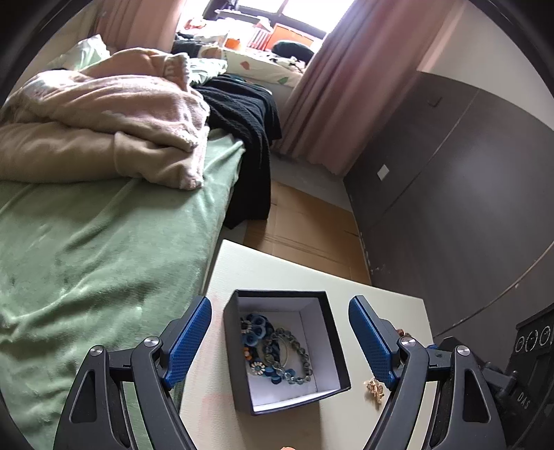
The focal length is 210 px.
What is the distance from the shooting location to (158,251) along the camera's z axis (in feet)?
0.758

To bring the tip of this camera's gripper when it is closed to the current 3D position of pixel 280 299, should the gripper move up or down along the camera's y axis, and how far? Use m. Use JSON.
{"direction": "down", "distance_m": 0.027}

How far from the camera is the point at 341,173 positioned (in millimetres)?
1596

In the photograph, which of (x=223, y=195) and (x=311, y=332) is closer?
(x=311, y=332)

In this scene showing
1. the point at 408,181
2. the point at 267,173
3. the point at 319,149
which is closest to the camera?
the point at 267,173

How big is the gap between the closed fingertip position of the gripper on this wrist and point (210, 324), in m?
0.120

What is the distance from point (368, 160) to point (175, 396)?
1.614 metres

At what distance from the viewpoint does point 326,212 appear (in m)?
1.277

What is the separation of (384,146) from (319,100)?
53.3 centimetres

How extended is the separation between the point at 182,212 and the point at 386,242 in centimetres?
101.0

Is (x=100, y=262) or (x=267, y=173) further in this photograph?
(x=267, y=173)

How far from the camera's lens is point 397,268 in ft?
2.896

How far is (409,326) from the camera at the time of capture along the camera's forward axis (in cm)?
32.2

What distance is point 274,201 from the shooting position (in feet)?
3.717

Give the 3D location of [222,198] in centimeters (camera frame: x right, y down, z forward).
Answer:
(-9.8, -7.3, 35.9)

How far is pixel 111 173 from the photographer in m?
0.237

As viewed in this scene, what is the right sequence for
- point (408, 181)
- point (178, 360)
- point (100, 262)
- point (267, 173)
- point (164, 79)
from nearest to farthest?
1. point (178, 360)
2. point (100, 262)
3. point (164, 79)
4. point (267, 173)
5. point (408, 181)

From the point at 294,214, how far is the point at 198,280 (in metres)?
0.922

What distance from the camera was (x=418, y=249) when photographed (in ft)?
2.593

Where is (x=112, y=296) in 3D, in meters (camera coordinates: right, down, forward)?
(-0.177, 0.059, 0.170)

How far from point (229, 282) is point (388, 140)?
142.6 centimetres

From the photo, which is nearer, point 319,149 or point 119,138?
point 119,138

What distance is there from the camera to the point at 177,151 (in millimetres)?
298

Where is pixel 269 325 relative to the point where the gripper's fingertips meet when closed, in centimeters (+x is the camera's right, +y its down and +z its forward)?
(-1.0, 5.8, 9.2)

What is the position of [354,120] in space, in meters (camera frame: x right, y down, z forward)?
(0.523, -0.827, 1.238)

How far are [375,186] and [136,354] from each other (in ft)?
4.602

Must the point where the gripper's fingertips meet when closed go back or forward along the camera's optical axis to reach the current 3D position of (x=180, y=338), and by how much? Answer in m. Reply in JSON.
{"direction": "back", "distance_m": 0.056}
